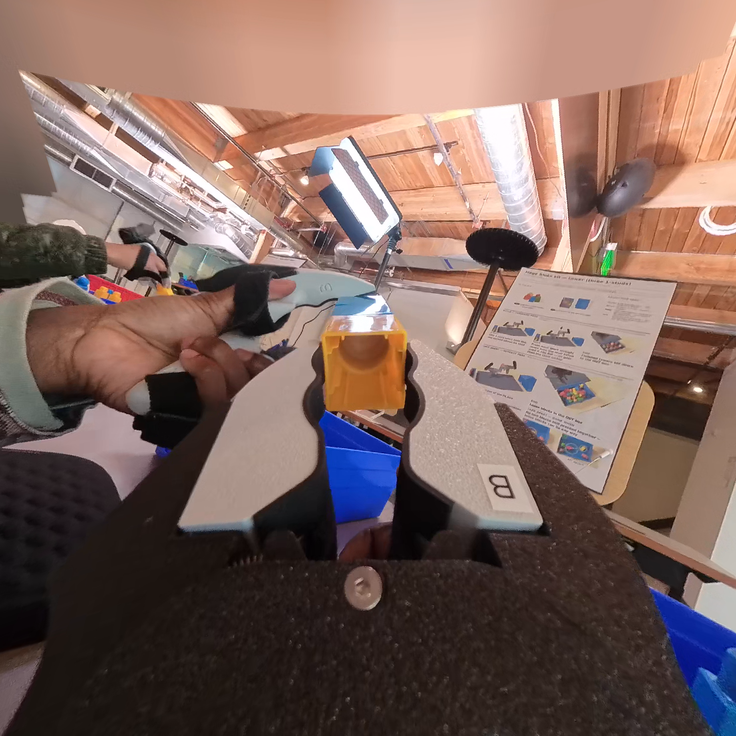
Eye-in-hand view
* **farther object (the spot at column 163, row 537 | the spot at column 174, row 291):** the spot at column 174, row 291
* **farther object (the spot at column 429, row 469 | the spot at column 659, row 588):** the spot at column 659, row 588
* **farther object (the spot at column 492, row 185 | the spot at column 666, row 533):** the spot at column 666, row 533
* **the spot at column 174, row 291 → the spot at column 163, row 537 length:** 5.11 m
* **the spot at column 270, row 680 observed depth:** 0.04 m
* **direct distance the spot at column 659, row 588–the spot at column 270, row 680:** 4.82 m
